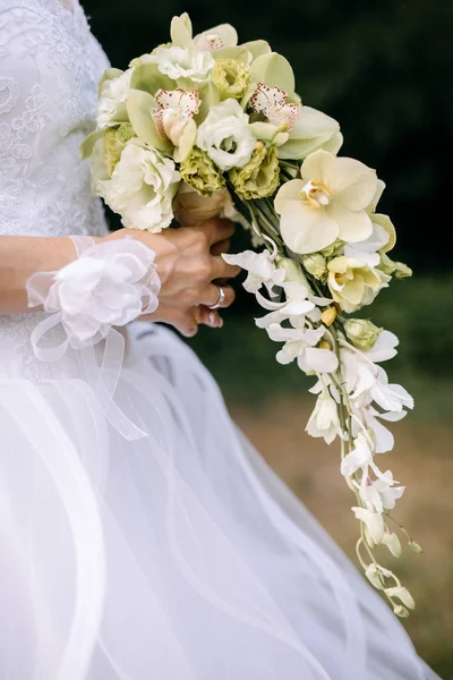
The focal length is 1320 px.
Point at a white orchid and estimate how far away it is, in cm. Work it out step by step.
Location: (326, 203)
Edge pixels: (284, 241), (365, 166)
Size in the image = √((365 - 284)² + (241 - 166)²) = 110 px
True size ≈ 8.7 cm
Distance = focal length × true size / size in the image = 1320 × 8.7 / 110 = 104.4 cm
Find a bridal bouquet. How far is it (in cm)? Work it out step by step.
Location: (299, 222)
Edge pixels: (172, 23), (412, 608)
Size in the image = √((412 - 172)² + (608 - 23)²) = 632 px
True size ≈ 50.6 cm
Distance = focal length × true size / size in the image = 1320 × 50.6 / 632 = 105.7 cm
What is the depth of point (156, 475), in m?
1.109
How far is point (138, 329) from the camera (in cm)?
131.4
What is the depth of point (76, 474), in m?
1.034
